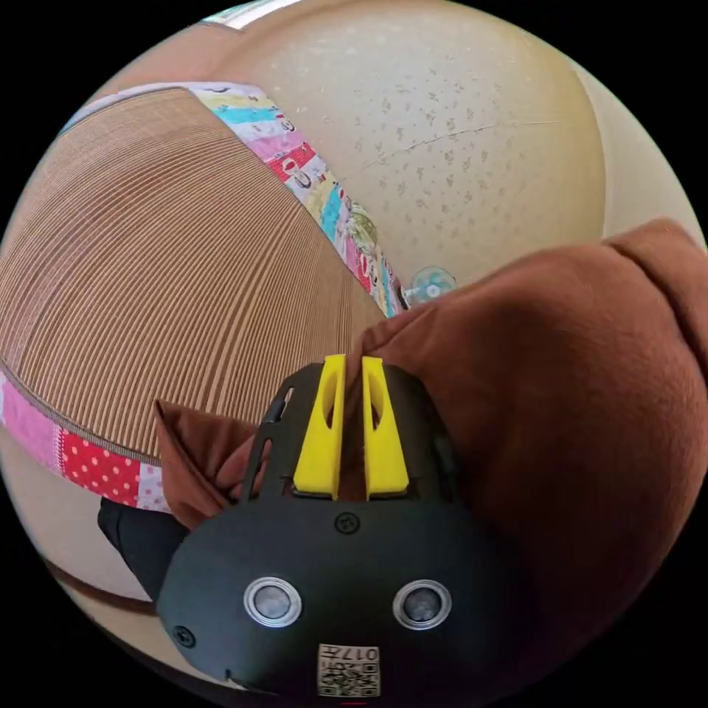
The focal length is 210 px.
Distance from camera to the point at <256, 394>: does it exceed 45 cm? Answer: no
